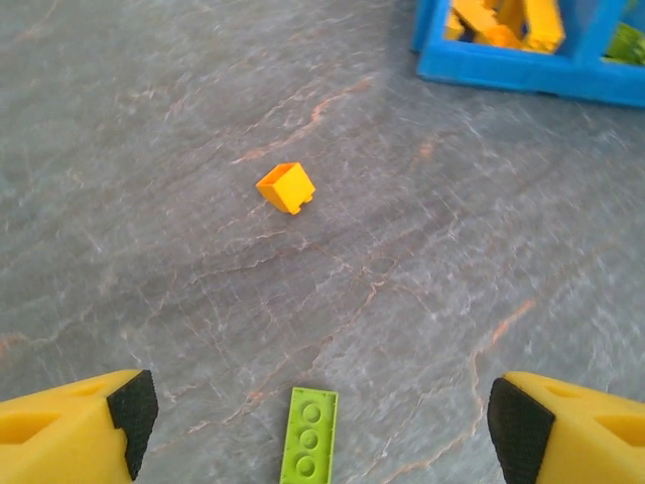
**In the photo, does the orange brick at [287, 188] need to be moved right or left to come in line with the stationary gripper?**
right

**Tell me whether the orange brick at [287, 188] needs to go down or up in the image to reach the flat green brick at [308, 440].**
down

